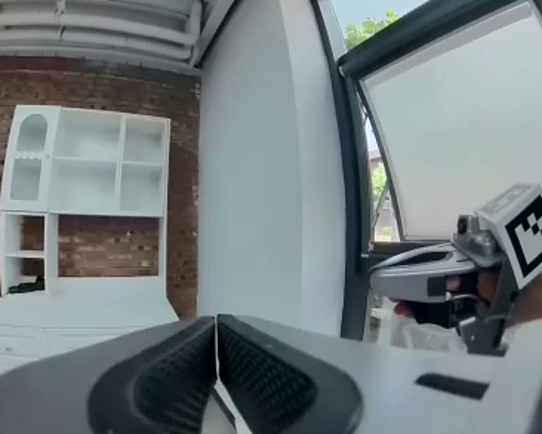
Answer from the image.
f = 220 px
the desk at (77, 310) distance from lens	0.804 metres
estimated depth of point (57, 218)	0.986 metres
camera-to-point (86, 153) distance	1.117 metres
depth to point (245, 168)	1.092 metres
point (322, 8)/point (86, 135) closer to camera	point (322, 8)
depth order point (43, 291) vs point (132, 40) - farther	point (132, 40)
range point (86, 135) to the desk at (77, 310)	1.140 metres
